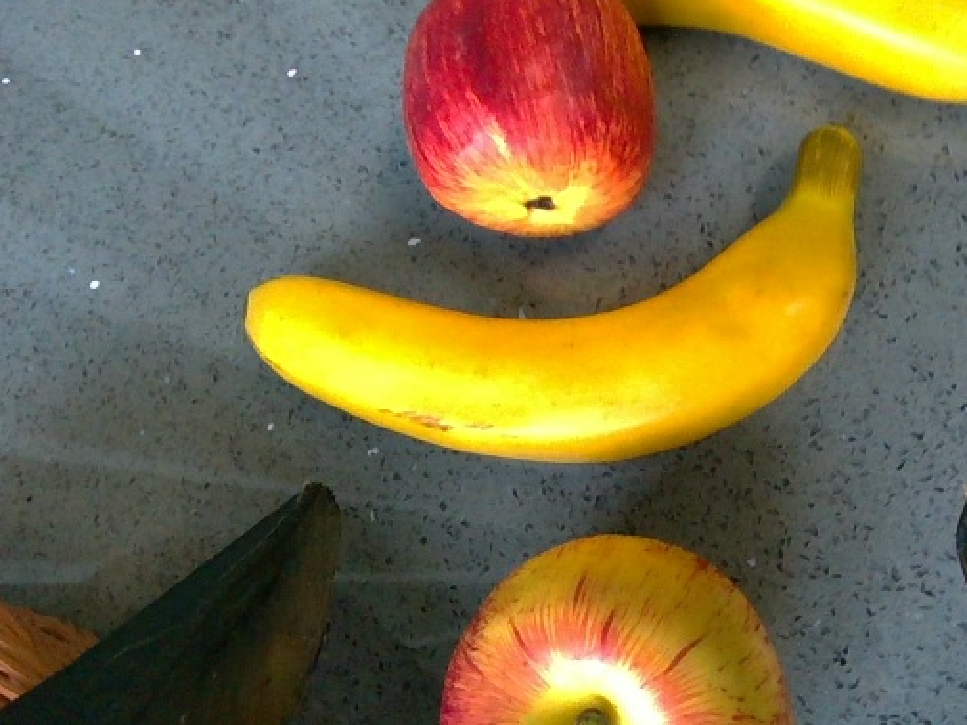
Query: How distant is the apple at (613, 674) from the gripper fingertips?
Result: 0.056 metres
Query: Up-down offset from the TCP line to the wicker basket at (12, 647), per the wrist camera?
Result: 0.076 metres down
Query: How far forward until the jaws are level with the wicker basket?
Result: 0.039 metres
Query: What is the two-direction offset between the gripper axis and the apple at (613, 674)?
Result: 0.001 metres left, then 0.054 metres down
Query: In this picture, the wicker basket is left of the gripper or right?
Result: Left
